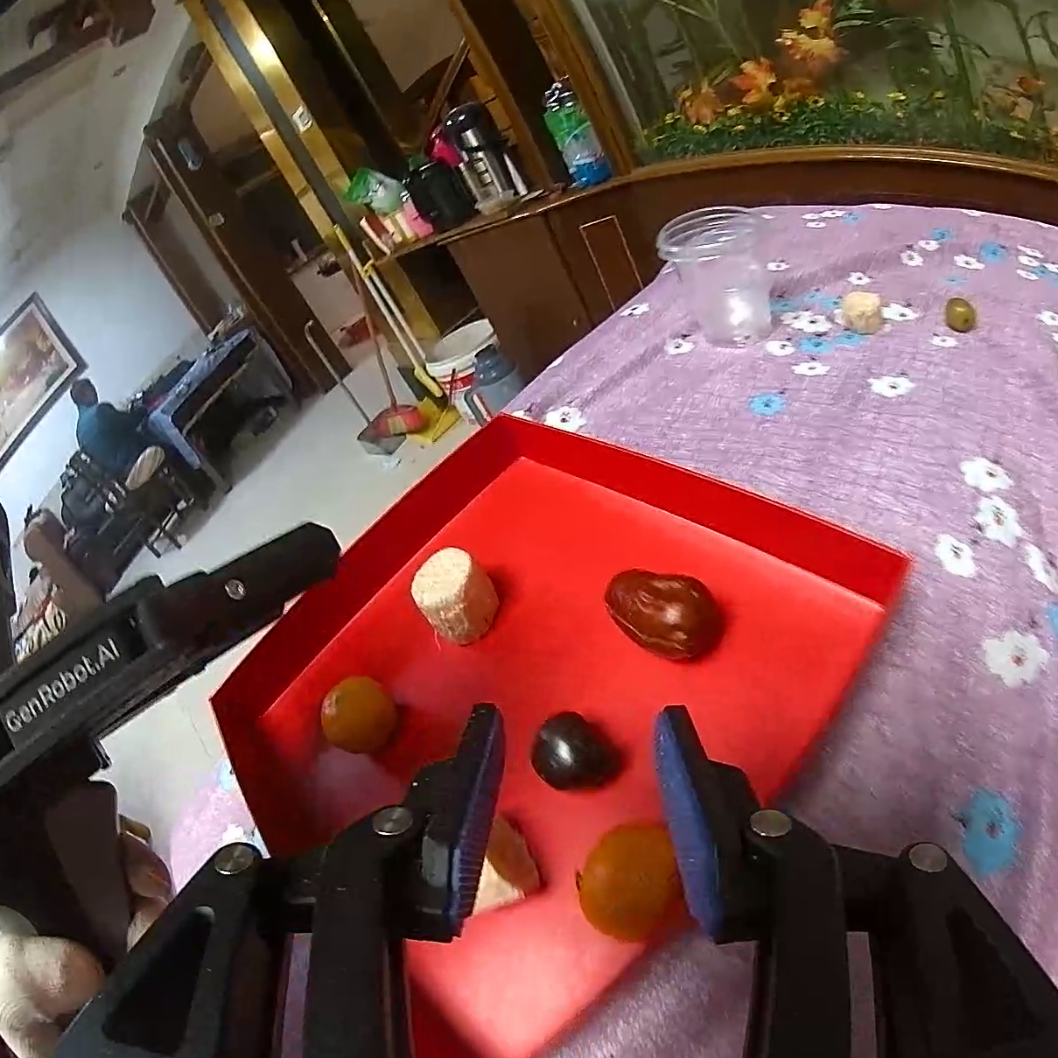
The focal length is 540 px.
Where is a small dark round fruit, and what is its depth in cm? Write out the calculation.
Pixel: (571, 755)
Edge pixels: (546, 784), (597, 730)
Size in pixels = √((597 − 546)² + (784 − 730)²) = 74 px
True size ≈ 2.6 cm
Distance = focal length × true size / size in pixels = 540 × 2.6 / 74 = 19.0 cm
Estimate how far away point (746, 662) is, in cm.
19.3
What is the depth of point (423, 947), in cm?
16.0
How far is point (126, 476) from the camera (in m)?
2.381
